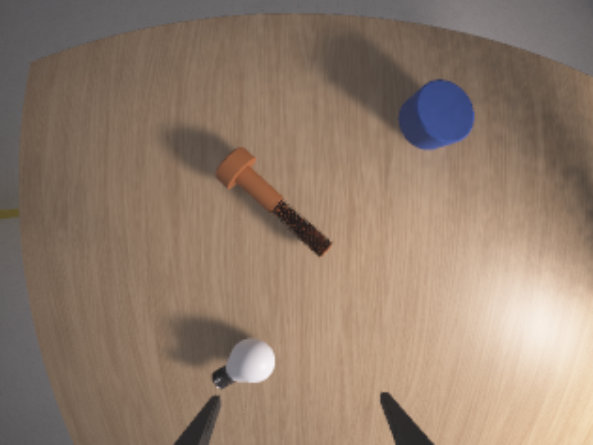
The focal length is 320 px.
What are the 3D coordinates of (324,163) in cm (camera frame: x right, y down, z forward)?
(2.1, -4.5, 24.2)

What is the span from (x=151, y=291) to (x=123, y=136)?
5.36 inches

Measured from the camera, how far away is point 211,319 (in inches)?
10.05

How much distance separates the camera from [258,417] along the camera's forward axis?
26.4 cm

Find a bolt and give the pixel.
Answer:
(268,198)

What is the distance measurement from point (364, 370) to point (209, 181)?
206 millimetres

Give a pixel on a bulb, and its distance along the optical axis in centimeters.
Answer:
[245, 364], 22.1 centimeters

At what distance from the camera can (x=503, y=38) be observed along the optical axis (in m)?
1.057

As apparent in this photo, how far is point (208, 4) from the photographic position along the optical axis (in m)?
1.081

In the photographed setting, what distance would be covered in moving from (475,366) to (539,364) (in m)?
0.093

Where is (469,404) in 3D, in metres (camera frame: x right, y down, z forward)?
(0.179, 0.186, 0.259)

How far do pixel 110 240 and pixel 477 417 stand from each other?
40.9cm

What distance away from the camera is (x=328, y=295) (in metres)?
0.251

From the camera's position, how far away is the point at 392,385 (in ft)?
0.845

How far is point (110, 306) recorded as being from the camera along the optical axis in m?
0.257

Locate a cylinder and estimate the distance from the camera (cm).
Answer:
(437, 115), 19.5 cm

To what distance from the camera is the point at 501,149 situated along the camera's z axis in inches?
9.32
